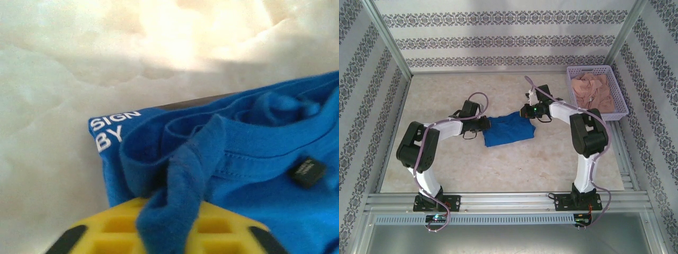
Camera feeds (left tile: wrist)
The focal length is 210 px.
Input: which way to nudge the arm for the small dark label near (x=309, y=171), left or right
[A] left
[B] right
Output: B
